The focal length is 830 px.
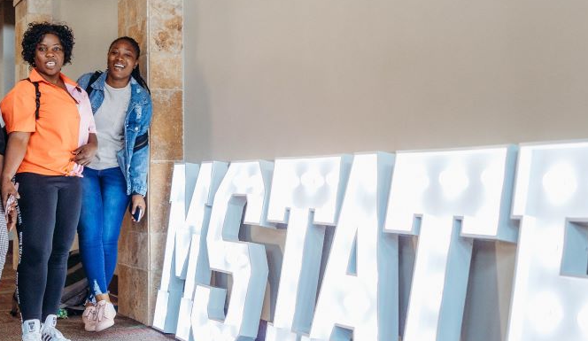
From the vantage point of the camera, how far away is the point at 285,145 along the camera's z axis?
3.60m

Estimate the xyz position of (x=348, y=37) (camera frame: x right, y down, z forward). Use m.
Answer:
(0.20, -0.50, 3.14)

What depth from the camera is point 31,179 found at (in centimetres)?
351

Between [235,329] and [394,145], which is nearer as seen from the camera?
[394,145]

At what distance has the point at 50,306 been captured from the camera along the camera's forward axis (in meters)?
3.74

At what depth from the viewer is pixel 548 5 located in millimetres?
2303

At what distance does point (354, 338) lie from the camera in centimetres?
276

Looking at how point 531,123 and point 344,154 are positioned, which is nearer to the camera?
point 531,123

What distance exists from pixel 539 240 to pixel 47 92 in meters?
2.32

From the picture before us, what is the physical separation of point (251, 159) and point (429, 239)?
1553mm

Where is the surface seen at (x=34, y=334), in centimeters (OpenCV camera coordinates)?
(-112, 71, 354)

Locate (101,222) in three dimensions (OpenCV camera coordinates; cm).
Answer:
(-100, 27, 427)

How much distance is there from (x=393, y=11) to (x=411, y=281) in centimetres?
93

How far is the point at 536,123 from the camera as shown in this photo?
234cm

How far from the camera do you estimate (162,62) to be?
14.8ft

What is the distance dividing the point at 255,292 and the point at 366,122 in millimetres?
890

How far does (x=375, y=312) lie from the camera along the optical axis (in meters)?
2.71

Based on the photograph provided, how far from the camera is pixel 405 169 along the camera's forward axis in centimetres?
263

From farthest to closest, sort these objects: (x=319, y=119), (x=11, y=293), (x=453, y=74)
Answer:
(x=11, y=293) > (x=319, y=119) > (x=453, y=74)

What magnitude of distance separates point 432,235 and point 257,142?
4.98 feet

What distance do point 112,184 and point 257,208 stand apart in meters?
1.17

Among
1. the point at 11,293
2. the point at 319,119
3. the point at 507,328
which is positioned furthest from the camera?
the point at 11,293

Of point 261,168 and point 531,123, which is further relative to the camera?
point 261,168
